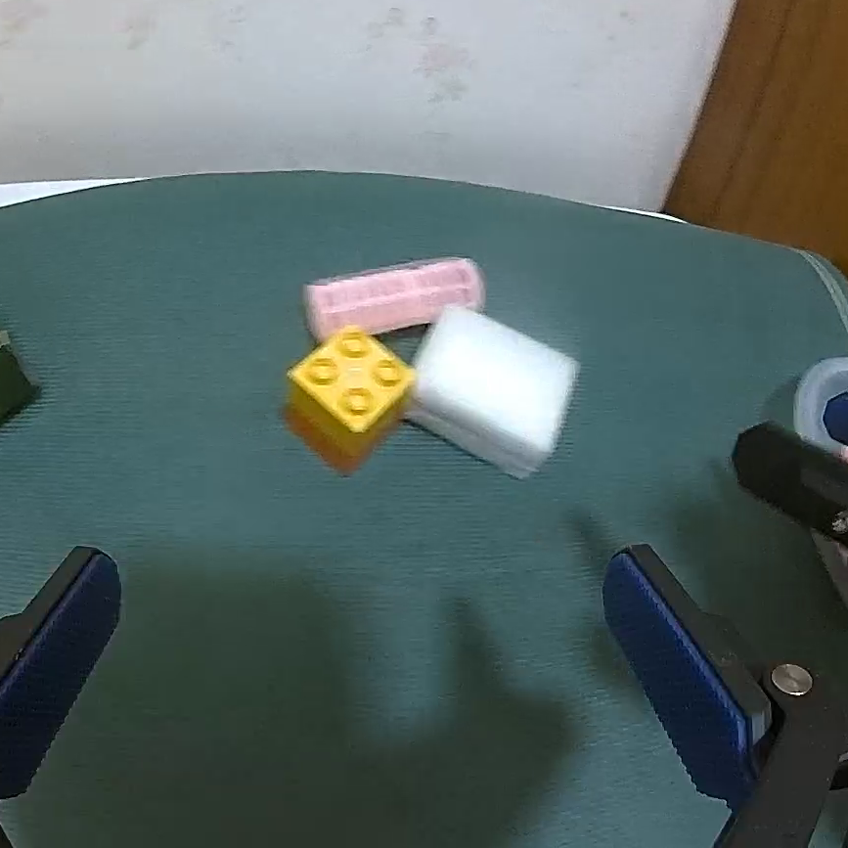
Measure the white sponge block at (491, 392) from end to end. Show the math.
True span ≈ 5.8 cm
Edges: (416, 356), (561, 425)
Span in the image = √((561 - 416)² + (425 - 356)²) = 161 px
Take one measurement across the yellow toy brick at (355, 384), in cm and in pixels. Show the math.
True span ≈ 3.7 cm
Edges: (310, 430), (388, 351)
Span in the image = √((388 - 310)² + (430 - 351)²) = 111 px
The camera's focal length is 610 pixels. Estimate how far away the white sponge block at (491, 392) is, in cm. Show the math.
Depth = focal length × true span / span in the image = 610 × 5.8 / 161 = 22.0 cm
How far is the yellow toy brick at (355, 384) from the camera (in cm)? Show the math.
Depth = focal length × true span / span in the image = 610 × 3.7 / 111 = 20.3 cm
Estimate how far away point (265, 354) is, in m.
0.237
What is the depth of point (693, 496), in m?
0.226
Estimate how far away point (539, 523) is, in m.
0.211
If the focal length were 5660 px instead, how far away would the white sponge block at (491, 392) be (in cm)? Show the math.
Depth = focal length × true span / span in the image = 5660 × 5.8 / 161 = 203.9 cm
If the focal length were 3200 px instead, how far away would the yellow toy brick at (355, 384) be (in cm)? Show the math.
Depth = focal length × true span / span in the image = 3200 × 3.7 / 111 = 106.7 cm
